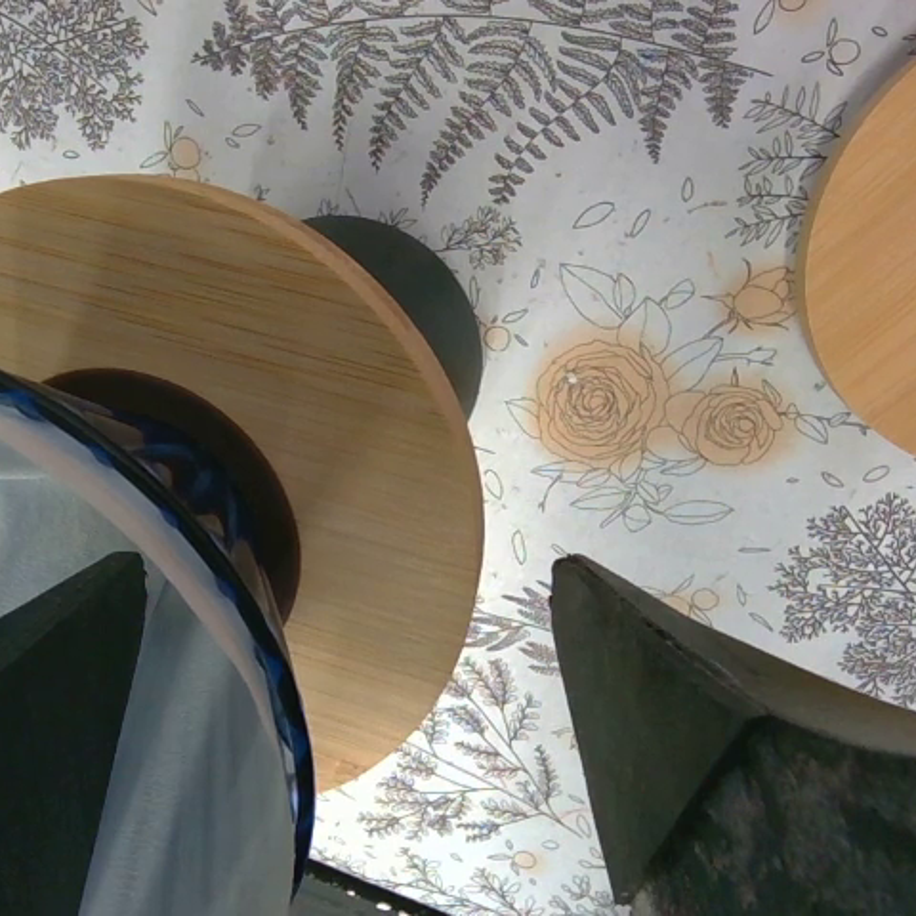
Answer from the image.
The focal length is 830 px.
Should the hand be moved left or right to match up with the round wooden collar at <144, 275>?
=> left
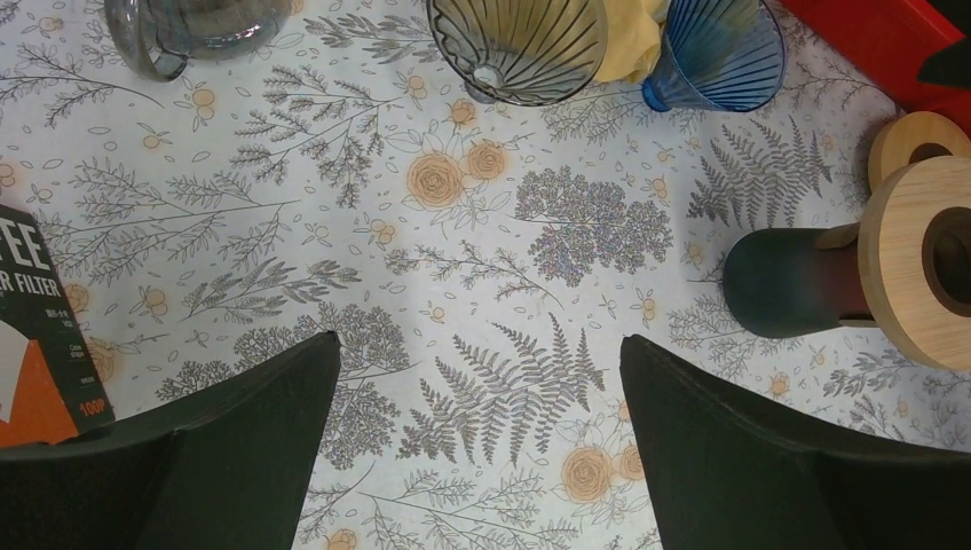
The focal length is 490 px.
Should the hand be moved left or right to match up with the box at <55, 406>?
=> left
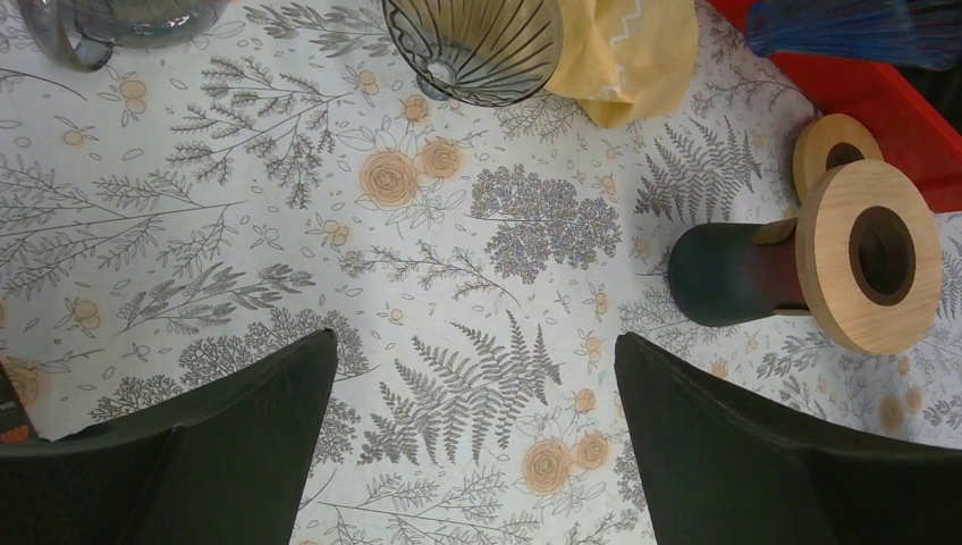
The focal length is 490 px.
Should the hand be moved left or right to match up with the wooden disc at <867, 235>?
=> right
